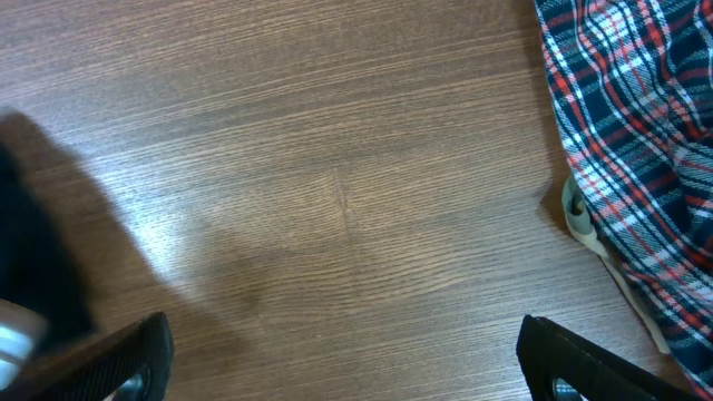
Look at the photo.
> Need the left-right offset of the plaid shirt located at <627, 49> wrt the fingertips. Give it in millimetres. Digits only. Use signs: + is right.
186
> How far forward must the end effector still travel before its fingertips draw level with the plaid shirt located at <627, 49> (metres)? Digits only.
0.194
